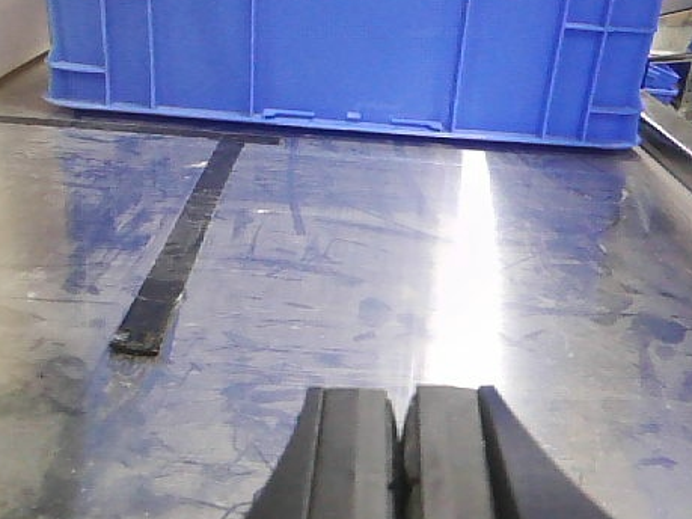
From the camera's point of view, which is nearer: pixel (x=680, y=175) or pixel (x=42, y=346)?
pixel (x=42, y=346)
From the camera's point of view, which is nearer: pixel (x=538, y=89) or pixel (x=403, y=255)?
pixel (x=403, y=255)
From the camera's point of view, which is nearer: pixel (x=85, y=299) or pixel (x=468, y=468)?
pixel (x=468, y=468)
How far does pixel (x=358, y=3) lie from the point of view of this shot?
about 18.4 in
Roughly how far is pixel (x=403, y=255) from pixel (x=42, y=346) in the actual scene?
about 6.3 in
